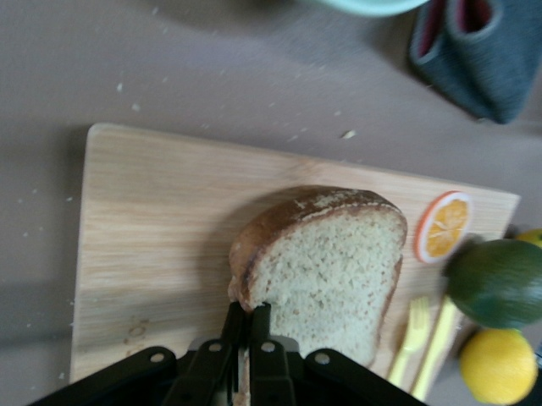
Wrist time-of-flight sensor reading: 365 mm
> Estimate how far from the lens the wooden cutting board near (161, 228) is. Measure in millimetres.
147 mm
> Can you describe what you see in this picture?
A black gripper is at a piece of bread on a wooden cutting board, with an orange slice, yellow utensils, a green avocado-like fruit and a lemon to the right, and a folded blue-grey cloth above.
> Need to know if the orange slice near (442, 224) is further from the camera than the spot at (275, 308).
yes
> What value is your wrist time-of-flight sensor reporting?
365 mm
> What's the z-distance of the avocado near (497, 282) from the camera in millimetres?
222 mm
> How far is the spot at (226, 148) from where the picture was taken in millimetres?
149 mm
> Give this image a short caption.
Gripper reaching bread on a cutting board
